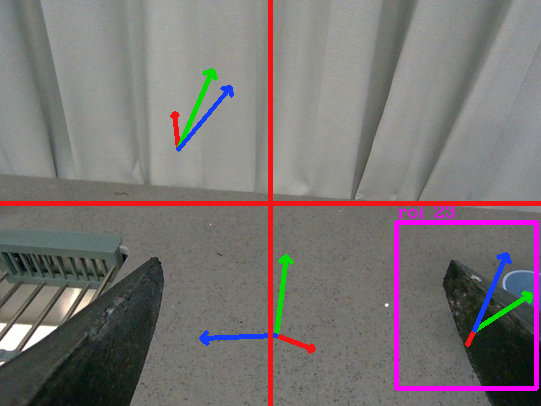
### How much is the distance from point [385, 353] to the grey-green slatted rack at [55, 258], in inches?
It comes to 18.1 in.

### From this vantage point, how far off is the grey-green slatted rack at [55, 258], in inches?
Depth: 18.8 in.

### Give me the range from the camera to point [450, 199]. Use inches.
25.6 in or so.

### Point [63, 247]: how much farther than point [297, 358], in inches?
3.6 in.

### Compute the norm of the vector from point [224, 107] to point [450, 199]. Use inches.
Approximately 18.1 in.

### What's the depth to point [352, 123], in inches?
Somewhere near 22.3 in.

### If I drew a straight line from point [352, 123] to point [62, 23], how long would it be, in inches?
roughly 18.6 in

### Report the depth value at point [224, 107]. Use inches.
It's roughly 22.3 in from the lens.

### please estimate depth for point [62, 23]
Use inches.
Roughly 19.6 in from the viewpoint.

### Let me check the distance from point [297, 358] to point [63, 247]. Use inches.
Estimated: 13.8 in.

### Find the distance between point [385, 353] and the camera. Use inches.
15.2 in from the camera.

